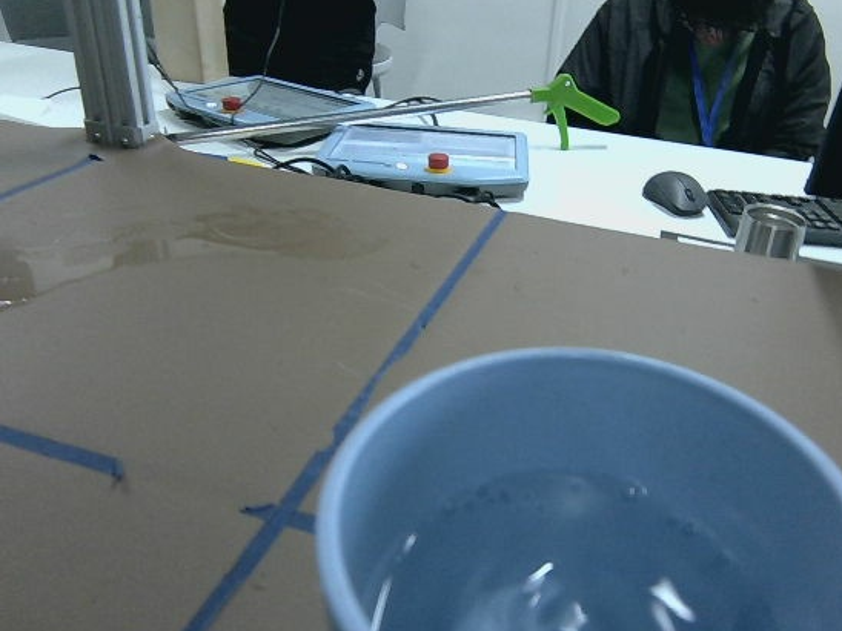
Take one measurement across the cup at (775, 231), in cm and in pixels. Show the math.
True span ≈ 5.7 cm
Endpoints: (739, 225), (804, 236)
Span in the image = sqrt((804 - 739)^2 + (236 - 225)^2) = 66 px
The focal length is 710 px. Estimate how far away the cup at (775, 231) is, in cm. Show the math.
Depth = focal length * true span / span in the image = 710 * 5.7 / 66 = 61.3 cm
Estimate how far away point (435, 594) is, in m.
0.193
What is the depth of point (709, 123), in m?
1.414
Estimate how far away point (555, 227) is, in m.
0.643
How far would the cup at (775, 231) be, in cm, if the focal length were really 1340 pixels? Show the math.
Depth = focal length * true span / span in the image = 1340 * 5.7 / 66 = 115.7 cm
